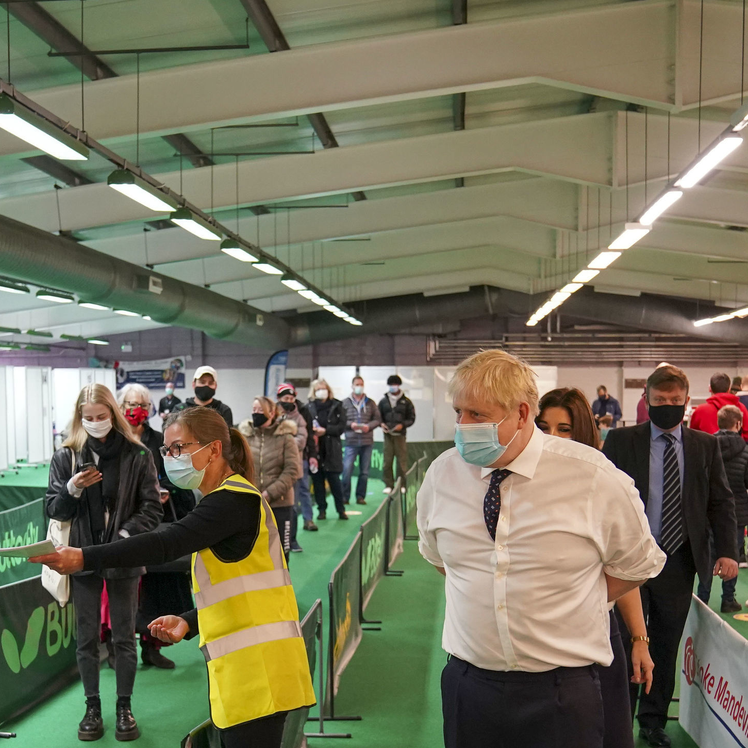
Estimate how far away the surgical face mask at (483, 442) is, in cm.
311.5
